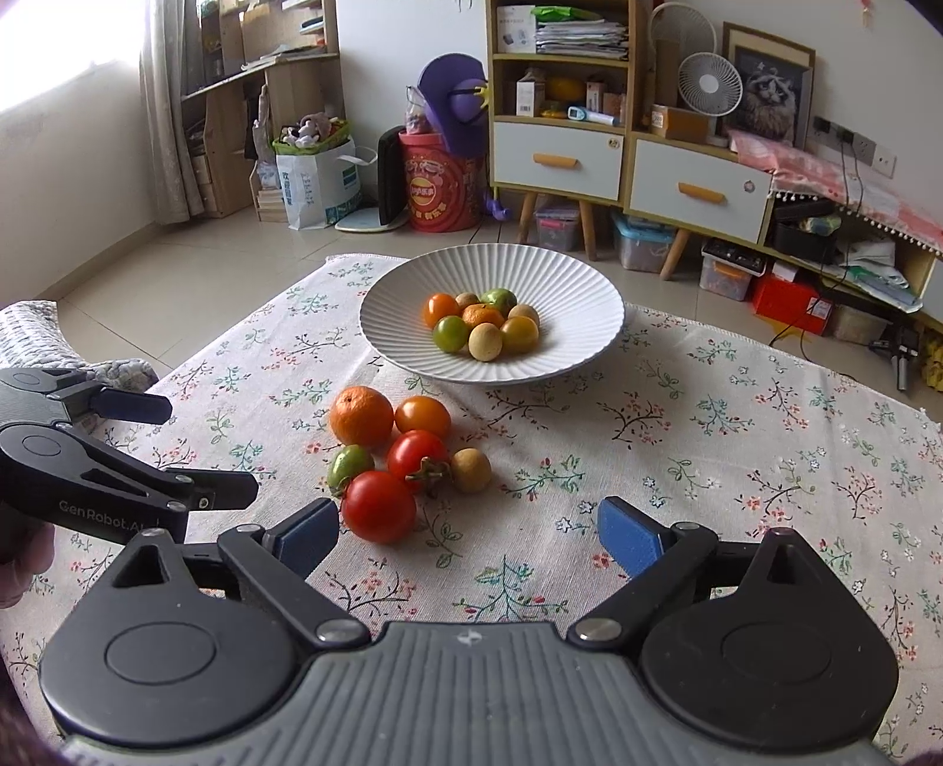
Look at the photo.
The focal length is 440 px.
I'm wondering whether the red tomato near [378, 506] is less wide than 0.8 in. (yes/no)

no

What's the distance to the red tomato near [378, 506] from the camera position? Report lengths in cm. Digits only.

21.7

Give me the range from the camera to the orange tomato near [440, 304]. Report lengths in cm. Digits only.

34.0

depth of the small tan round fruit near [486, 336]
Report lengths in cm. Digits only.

30.9

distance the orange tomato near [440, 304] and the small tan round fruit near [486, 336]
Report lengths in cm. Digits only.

5.6

